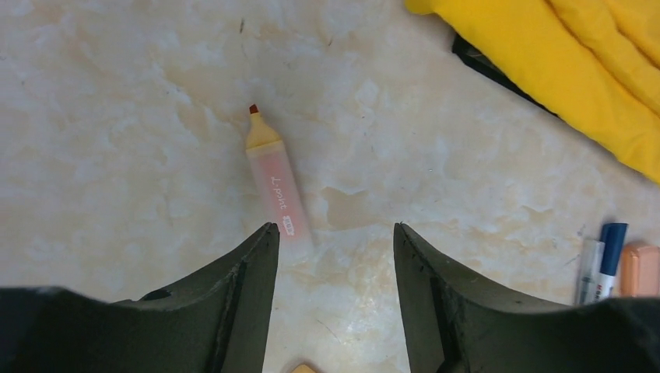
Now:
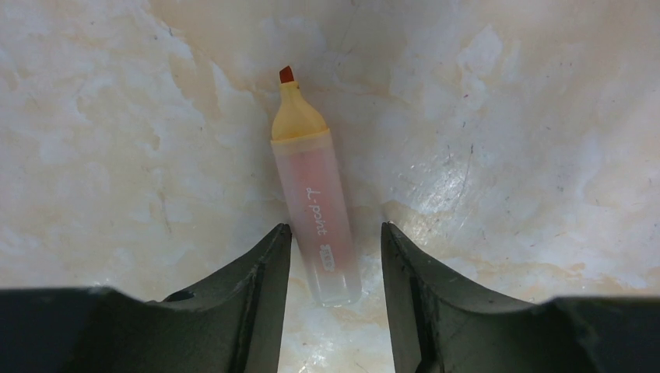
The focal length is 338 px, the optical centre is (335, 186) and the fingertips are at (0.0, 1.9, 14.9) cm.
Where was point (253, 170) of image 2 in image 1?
[233, 174]
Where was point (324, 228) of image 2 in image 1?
[285, 204]
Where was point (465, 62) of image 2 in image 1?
[358, 98]
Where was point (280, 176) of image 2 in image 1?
[252, 172]
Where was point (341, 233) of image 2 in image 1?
[297, 208]
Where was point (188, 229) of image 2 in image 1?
[185, 222]
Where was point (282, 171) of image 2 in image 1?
[254, 168]
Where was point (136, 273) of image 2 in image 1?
[142, 264]
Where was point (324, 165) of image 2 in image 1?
[281, 162]
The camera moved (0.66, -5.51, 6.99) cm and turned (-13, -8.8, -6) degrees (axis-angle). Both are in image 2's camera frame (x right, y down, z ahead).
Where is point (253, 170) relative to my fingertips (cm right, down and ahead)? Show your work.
Match in image 1: (233, 174)
Lens distortion: small
Without the rotation = (233, 174) rotated by (13, 8.8, 6) degrees = (291, 89)
Disparity in y = 89 - 170 = -81 px
Pixels from centre = 89 - 186 = -97 px
Depth = (focal length * move down - pixels from centre * move ahead) / disparity = (338 * (-5.51) - (-97) * 6.99) / (-81) = (-1862.38 - (-678.03)) / (-81) = -1184.35 / (-81) = 14.6 cm
Right of the camera = (x - centre x) * depth / focal length = (253 - 335) * 14.6 / 338 = -3.5 cm
Down from the camera = (y - centre y) * depth / focal length = (170 - 186) * 14.6 / 338 = -0.7 cm
Offset = (right, down, depth) - fingertips = (-3.5, -0.7, 14.6) - (0.0, 1.9, 14.9) = (-3.5, -2.6, -0.3) cm
Between the fingers? no
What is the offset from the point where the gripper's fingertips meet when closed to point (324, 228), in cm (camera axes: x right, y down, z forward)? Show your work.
Match in image 1: (285, 204)
Lens distortion: small
Without the rotation = (285, 204) rotated by (13, 8.8, 6) degrees = (339, 124)
Disparity in y = 124 - 228 = -104 px
Pixels from centre = 124 - 186 = -62 px
Depth = (focal length * move down - pixels from centre * move ahead) / disparity = (338 * (-5.51) - (-62) * 6.99) / (-104) = (-1862.38 - (-433.38)) / (-104) = -1429 / (-104) = 13.7 cm
Right of the camera = (x - centre x) * depth / focal length = (324 - 335) * 13.7 / 338 = -0.4 cm
Down from the camera = (y - centre y) * depth / focal length = (228 - 186) * 13.7 / 338 = 1.7 cm
Offset = (right, down, depth) - fingertips = (-0.4, 1.7, 13.7) - (0.0, 1.9, 14.9) = (-0.4, -0.2, -1.2) cm
Between the fingers? yes
